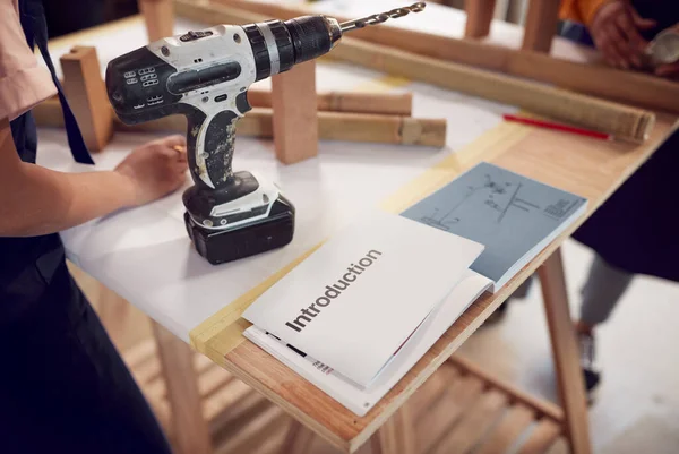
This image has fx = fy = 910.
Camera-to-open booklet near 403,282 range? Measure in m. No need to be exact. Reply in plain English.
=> 0.9 meters.
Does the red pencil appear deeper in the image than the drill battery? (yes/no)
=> yes
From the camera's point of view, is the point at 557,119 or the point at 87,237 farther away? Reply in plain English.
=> The point at 557,119 sits farther back.
